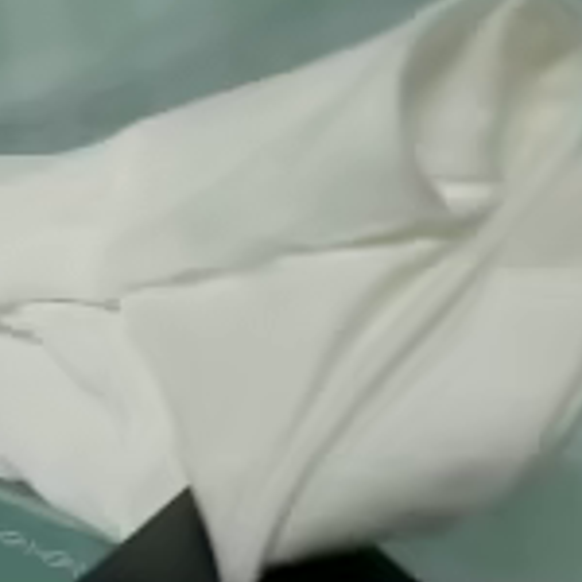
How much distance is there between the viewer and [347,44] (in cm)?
25.0

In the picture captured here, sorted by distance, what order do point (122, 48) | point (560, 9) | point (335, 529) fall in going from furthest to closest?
point (122, 48) > point (560, 9) > point (335, 529)

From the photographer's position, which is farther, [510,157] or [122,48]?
[122,48]

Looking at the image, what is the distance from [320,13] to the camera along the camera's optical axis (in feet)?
0.828

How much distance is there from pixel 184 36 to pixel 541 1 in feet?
0.388

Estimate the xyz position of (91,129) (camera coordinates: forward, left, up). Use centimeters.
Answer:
(32.7, 7.4, 6.0)

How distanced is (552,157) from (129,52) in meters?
0.154

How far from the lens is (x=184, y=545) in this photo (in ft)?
0.476

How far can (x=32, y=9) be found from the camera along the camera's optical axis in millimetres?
331

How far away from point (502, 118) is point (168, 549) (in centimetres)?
13.7

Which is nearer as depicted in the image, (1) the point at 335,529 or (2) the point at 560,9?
(1) the point at 335,529

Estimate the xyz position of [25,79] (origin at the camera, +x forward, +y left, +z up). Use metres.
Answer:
(0.345, 0.104, 0.083)

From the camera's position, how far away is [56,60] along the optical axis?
0.330m

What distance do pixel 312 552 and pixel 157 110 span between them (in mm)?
197

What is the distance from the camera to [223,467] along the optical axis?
18.4cm

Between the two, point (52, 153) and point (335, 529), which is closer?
point (335, 529)

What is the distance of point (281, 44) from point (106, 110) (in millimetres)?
84

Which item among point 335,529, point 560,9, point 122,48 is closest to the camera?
point 335,529

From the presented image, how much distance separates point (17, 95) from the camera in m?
0.350

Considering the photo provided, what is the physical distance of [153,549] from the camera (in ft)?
0.470

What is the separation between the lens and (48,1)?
12.77 inches

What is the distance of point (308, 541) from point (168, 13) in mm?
197

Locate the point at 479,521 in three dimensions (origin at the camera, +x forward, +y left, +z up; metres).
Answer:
(0.260, -0.054, -0.067)
